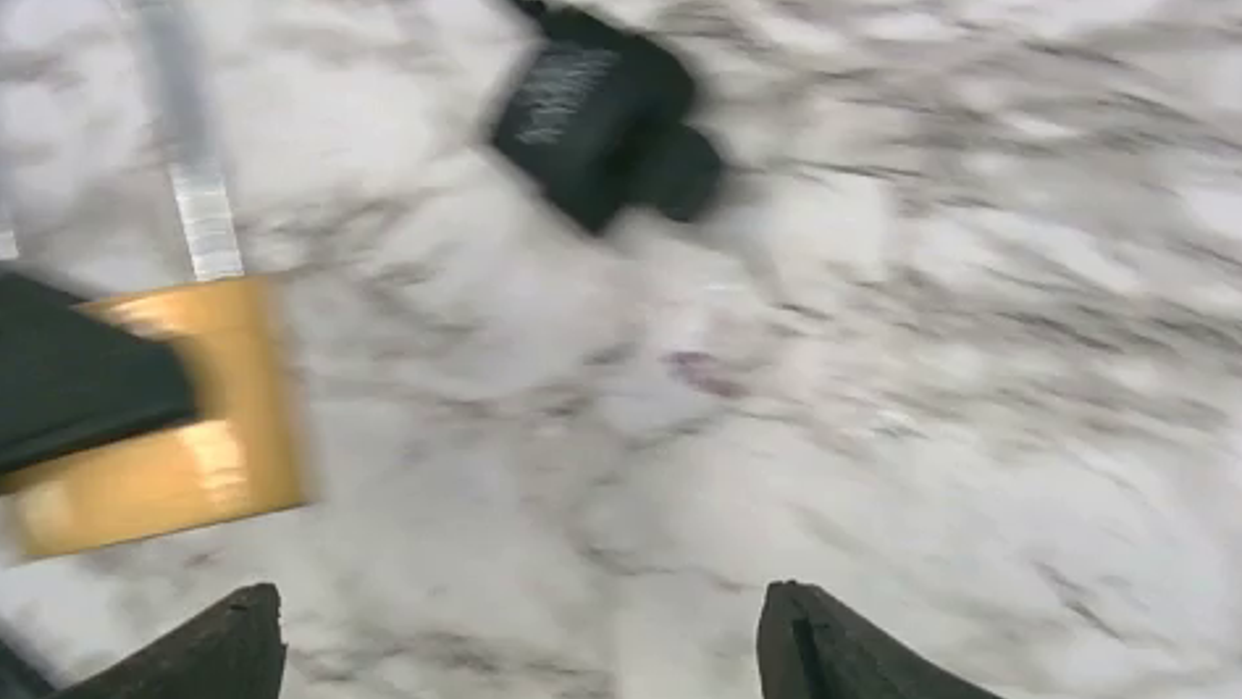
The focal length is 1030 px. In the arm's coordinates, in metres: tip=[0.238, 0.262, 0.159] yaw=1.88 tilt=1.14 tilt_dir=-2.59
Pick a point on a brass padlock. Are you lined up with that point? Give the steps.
Brass padlock: at (232, 463)
Spot straight below the gripper: (810, 645)
Gap right in the image ≈ -0.065 m
Gap up in the image ≈ 0.031 m
Image right, in the arm's axes = (cos(yaw), sin(yaw)) = (cos(1.88), sin(1.88)) = (-0.304, 0.953)
Image up, in the arm's axes = (-sin(yaw), cos(yaw)) = (-0.953, -0.304)
Move = gap right × image right + gap up × image up = -0.065 × (-0.304, 0.953) + 0.031 × (-0.953, -0.304) = (-0.010, -0.071) m
Goal = tip + move = (0.238, 0.262) + (-0.010, -0.071) = (0.228, 0.191) m
Length of the move = √((-0.010)² + (-0.071)²) = 0.072 m
Lined up (within 0.02 m)? 0.072 ≥ 0.02, so no
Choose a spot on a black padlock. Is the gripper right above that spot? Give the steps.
Black padlock: at (594, 114)
Spot straight below the gripper: (810, 645)
Gap right in the image ≈ -0.042 m
Gap up in the image ≈ 0.149 m
Image right, in the arm's axes = (cos(yaw), sin(yaw)) = (cos(1.88), sin(1.88)) = (-0.304, 0.953)
Image up, in the arm's axes = (-sin(yaw), cos(yaw)) = (-0.953, -0.304)
Move = gap right × image right + gap up × image up = -0.042 × (-0.304, 0.953) + 0.149 × (-0.953, -0.304) = (-0.129, -0.085) m
Goal = tip + move = (0.238, 0.262) + (-0.129, -0.085) = (0.109, 0.177) m
Length of the move = √((-0.129)² + (-0.085)²) = 0.154 m
Lined up (within 0.02 m)? 0.154 ≥ 0.02, so no
